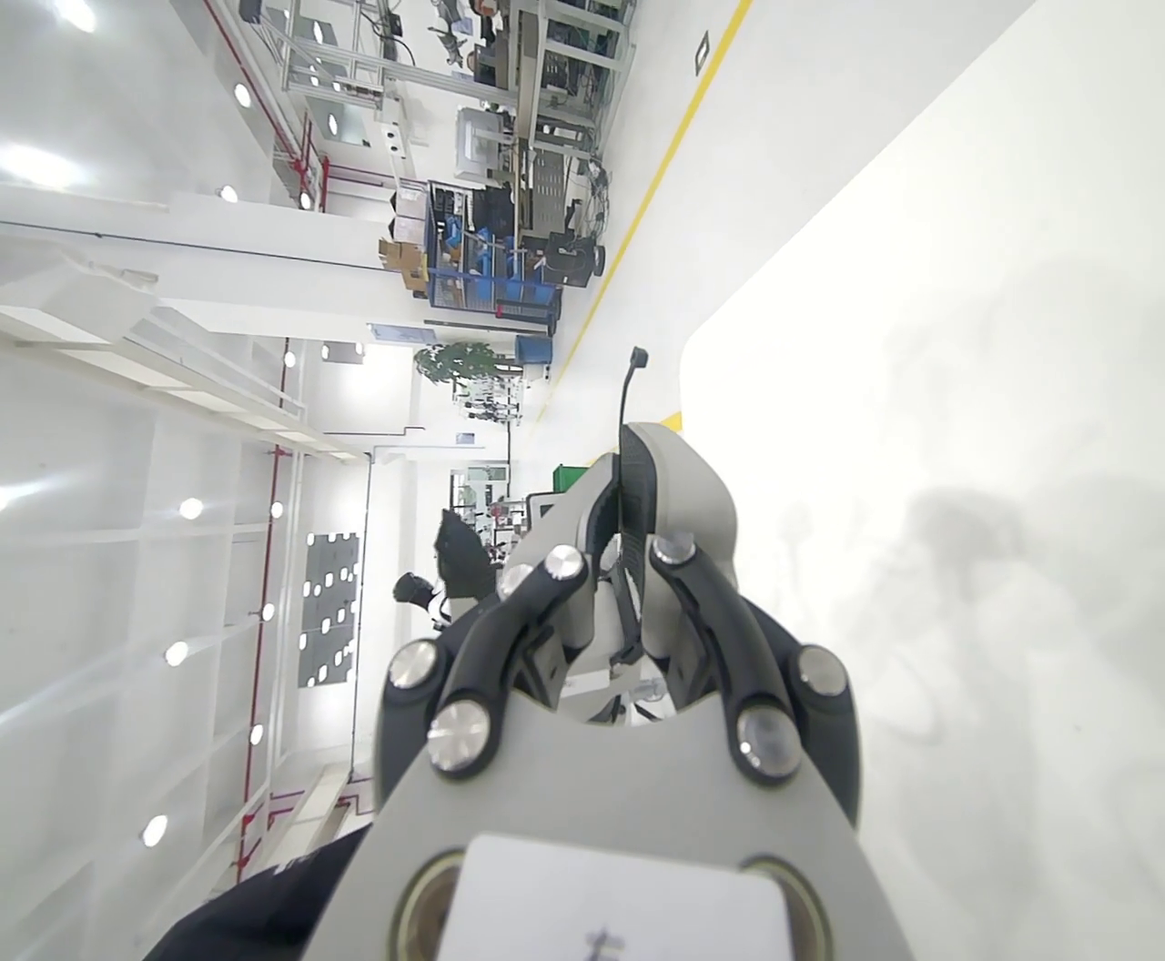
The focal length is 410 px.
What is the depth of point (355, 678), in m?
6.13
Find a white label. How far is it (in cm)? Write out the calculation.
Location: (625, 901)
Endpoints: (453, 898), (784, 898)
Apparent span = 784 - 453 = 331 px
Actual span ≈ 3.7 cm
Distance = focal length × actual span / apparent span = 410 × 3.7 / 331 = 4.6 cm
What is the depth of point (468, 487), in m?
6.67
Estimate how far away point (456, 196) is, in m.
4.14
